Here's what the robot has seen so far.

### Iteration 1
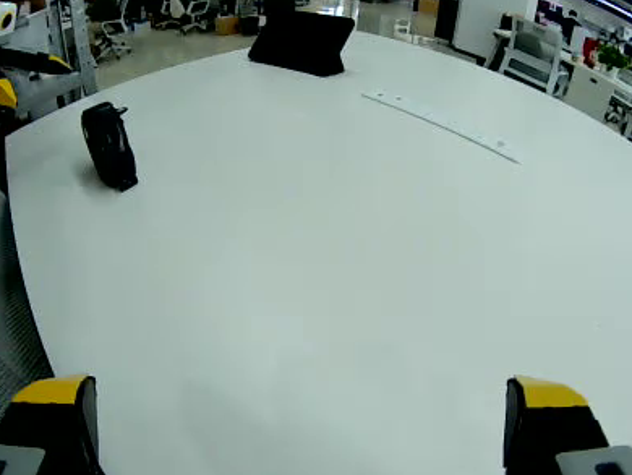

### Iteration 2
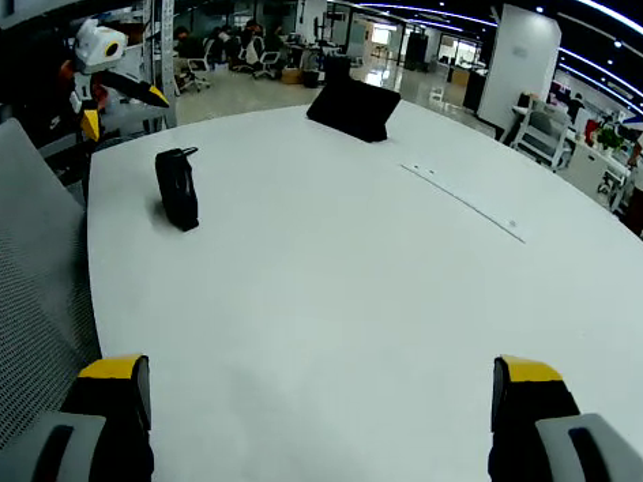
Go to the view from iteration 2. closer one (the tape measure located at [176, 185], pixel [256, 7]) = the tape measure located at [176, 185]
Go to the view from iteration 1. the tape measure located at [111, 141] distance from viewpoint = 317 mm
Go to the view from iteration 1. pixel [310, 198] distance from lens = 352 mm
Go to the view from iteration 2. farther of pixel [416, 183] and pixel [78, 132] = pixel [78, 132]
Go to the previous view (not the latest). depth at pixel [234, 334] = 233 mm
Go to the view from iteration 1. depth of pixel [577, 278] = 291 mm
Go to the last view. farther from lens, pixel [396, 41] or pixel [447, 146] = pixel [396, 41]
